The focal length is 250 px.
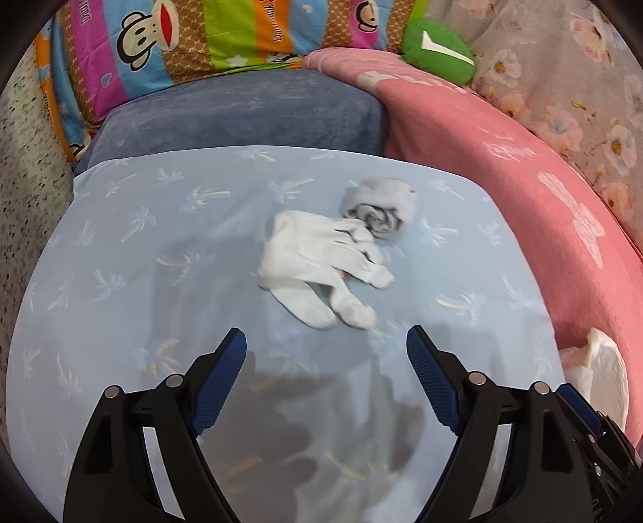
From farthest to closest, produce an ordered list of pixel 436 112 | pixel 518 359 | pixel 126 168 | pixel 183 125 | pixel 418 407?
pixel 436 112
pixel 183 125
pixel 126 168
pixel 518 359
pixel 418 407

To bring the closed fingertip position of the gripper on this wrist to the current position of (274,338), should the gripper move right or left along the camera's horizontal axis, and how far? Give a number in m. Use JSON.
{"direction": "left", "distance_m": 0.036}

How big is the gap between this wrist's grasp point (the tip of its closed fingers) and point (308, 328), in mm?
44

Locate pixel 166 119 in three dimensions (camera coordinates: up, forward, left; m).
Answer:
(0.274, 0.339, 0.308)

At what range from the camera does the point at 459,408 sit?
0.202 feet

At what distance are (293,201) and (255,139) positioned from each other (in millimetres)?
279

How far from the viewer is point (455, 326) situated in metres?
0.186

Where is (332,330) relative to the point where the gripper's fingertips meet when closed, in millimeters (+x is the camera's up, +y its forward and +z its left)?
(-13, 42, -4)

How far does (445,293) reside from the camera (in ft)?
0.666

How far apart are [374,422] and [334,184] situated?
0.763 feet

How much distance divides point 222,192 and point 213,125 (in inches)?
9.46

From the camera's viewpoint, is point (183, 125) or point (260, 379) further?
point (183, 125)

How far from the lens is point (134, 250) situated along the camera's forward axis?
0.187 metres

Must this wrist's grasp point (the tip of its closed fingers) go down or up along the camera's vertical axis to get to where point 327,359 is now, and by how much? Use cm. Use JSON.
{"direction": "down", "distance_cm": 3.1}

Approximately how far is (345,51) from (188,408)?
0.982 meters

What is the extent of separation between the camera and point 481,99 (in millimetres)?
721

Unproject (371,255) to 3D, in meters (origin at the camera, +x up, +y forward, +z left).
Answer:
(0.006, 0.204, -0.037)

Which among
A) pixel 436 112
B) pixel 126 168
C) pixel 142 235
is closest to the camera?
pixel 142 235

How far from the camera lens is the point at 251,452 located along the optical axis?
0.116 m

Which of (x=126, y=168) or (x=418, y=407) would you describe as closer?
(x=418, y=407)

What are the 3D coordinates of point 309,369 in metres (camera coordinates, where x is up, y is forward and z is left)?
(-0.071, 0.155, 0.012)

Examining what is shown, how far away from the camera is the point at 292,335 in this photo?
0.167 metres

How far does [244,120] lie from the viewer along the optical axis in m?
0.398

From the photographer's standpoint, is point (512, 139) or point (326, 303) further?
point (512, 139)

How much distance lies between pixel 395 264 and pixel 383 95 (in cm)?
51.0

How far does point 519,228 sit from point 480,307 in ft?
0.823

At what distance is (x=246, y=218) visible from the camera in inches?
8.74
